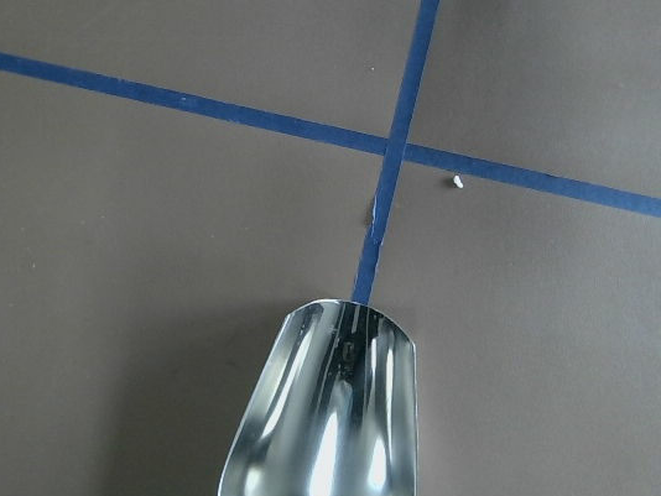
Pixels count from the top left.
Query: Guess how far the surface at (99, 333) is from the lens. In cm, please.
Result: ~32.4 centimetres
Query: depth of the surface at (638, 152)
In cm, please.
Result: ~32.5 centimetres
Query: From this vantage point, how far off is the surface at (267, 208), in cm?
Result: ~32.6 centimetres
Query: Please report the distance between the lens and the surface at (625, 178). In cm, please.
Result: ~32.5 centimetres
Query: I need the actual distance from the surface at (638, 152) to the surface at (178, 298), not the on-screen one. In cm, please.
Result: ~27.3 centimetres
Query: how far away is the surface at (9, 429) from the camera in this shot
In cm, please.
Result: ~32.2 centimetres
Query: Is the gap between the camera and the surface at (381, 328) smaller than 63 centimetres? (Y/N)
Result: Y
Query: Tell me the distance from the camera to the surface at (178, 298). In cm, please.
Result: ~32.4 centimetres
